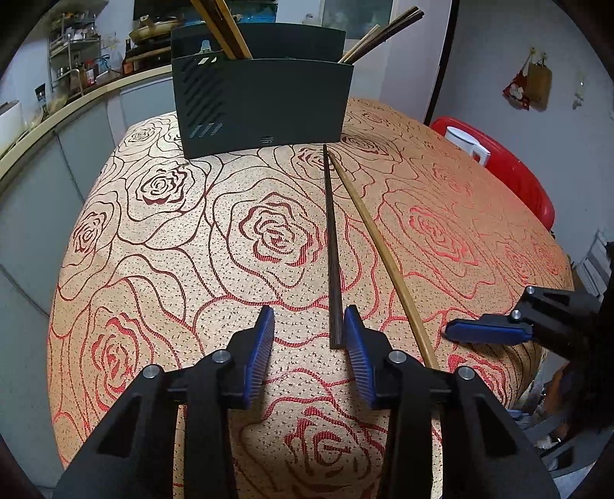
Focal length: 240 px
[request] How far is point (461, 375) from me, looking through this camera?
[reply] 6.3 cm.
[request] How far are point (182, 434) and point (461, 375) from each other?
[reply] 12.8 cm.
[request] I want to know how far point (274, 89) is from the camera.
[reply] 21.5 cm.
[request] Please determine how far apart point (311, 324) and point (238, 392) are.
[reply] 7.3 cm.
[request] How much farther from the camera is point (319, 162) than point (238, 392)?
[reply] 19.2 cm.
